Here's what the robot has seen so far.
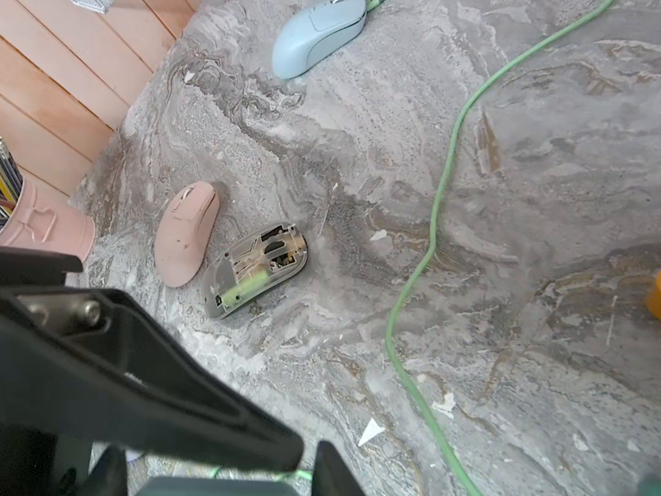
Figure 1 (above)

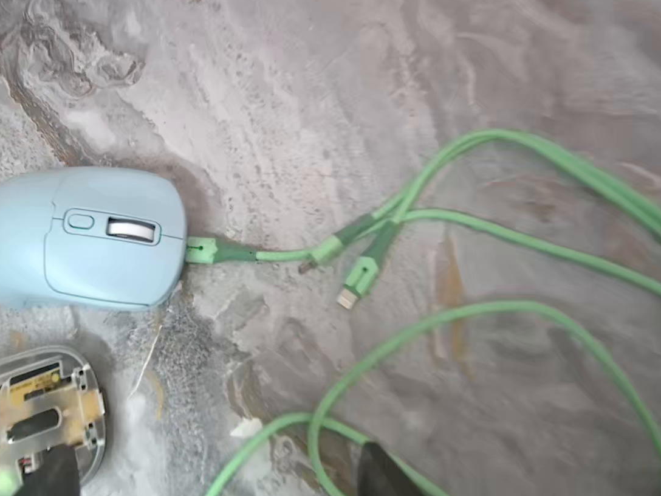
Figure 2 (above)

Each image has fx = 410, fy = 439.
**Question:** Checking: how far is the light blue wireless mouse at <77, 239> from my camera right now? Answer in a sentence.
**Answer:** From the viewpoint of this photo, the light blue wireless mouse at <77, 239> is 14.6 centimetres away.

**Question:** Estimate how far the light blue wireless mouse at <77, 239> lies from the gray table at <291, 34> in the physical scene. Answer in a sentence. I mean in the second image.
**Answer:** The direct distance between the gray table at <291, 34> and the light blue wireless mouse at <77, 239> works out to 14.6 centimetres.

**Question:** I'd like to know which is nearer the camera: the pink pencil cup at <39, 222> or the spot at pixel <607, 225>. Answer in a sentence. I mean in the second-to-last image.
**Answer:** Comparing how far the pink pencil cup at <39, 222> and the spot at pixel <607, 225> are from the camera, the nearer is the spot at pixel <607, 225>.

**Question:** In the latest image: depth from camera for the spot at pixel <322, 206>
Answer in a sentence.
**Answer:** The range from the camera to the spot at pixel <322, 206> is 19.0 centimetres.

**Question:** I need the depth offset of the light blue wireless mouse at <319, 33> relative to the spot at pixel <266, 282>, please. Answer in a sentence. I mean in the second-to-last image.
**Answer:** Along the optical axis, the light blue wireless mouse at <319, 33> lies beyond the spot at pixel <266, 282> by 7.4 centimetres.

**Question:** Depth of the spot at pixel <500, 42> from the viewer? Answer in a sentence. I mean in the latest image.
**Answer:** The spot at pixel <500, 42> is at a depth of 21.8 centimetres.

